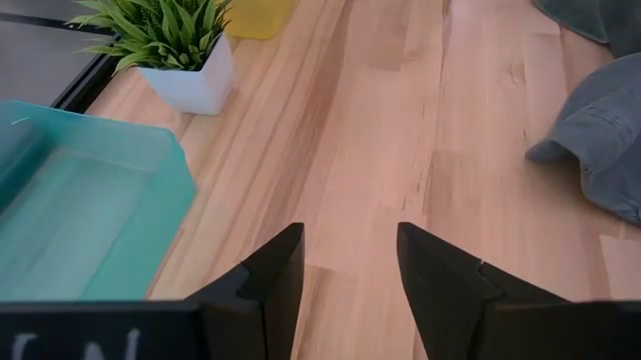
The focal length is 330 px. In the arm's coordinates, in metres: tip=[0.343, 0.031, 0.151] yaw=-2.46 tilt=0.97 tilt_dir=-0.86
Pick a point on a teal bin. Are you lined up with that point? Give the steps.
Teal bin: at (81, 211)
Going straight down, the gripper lands at: (347, 334)
Error right in the image: about -0.243 m
Error up in the image: about 0.106 m
Image right, in the arm's axes = (cos(yaw), sin(yaw)) = (cos(-2.46), sin(-2.46)) = (-0.777, -0.630)
Image up, in the arm's axes = (-sin(yaw), cos(yaw)) = (0.630, -0.777)
Move = error right * image right + error up * image up = -0.243 * (-0.777, -0.630) + 0.106 * (0.630, -0.777) = (0.256, 0.071) m
New position = tip + move = (0.343, 0.031) + (0.256, 0.071) = (0.599, 0.102) m
Length of the move = sqrt(0.256^2 + 0.071^2) = 0.266 m
Lined up (within 0.02 m)? 0.266 >= 0.02, so no
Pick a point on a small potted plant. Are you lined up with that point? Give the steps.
Small potted plant: at (181, 50)
Going straight down, the gripper lands at: (347, 334)
Error right in the image: about -0.137 m
Error up in the image: about 0.213 m
Image right, in the arm's axes = (cos(yaw), sin(yaw)) = (cos(-2.46), sin(-2.46)) = (-0.777, -0.630)
Image up, in the arm's axes = (-sin(yaw), cos(yaw)) = (0.630, -0.777)
Move = error right * image right + error up * image up = -0.137 * (-0.777, -0.630) + 0.213 * (0.630, -0.777) = (0.241, -0.079) m
New position = tip + move = (0.343, 0.031) + (0.241, -0.079) = (0.584, -0.048) m
Length of the move = sqrt(0.241^2 + (-0.079)^2) = 0.254 m
Lined up (within 0.02 m)? 0.254 >= 0.02, so no
